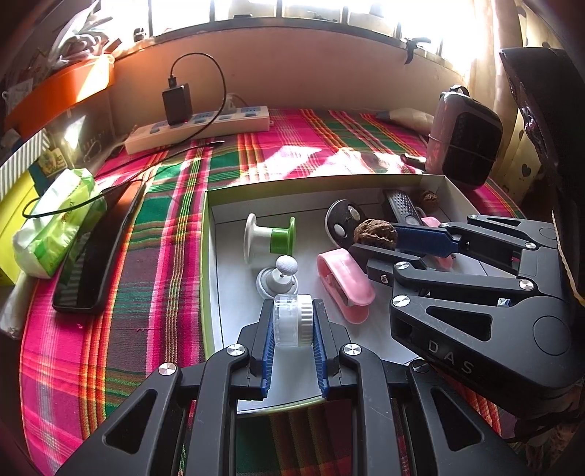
Input: After trading the spots of the power strip and the pink clip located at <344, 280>, which way would the pink clip have moved in the picture, left or right?
Output: left
Input: To push the power strip away from the pink clip, should I put my hand on the right or left side of the power strip, as seen from the camera?
Output: right
Input: With y measured upward from the image's bottom edge, is the y of the power strip less than the y of the pink clip?
Output: no
Input: If the camera pans right, will the plaid cloth located at <163, 273> drift toward the middle of the frame?
Output: no
Input: A scan reads the image's pixels row by row starting from the bottom. Which does it reach first, the power strip or the pink clip?
Output: the pink clip
Input: For someone facing the lens head-on, which arm, right or left, would have to reach across their body to touch the plaid cloth located at <163, 273>?
Output: left
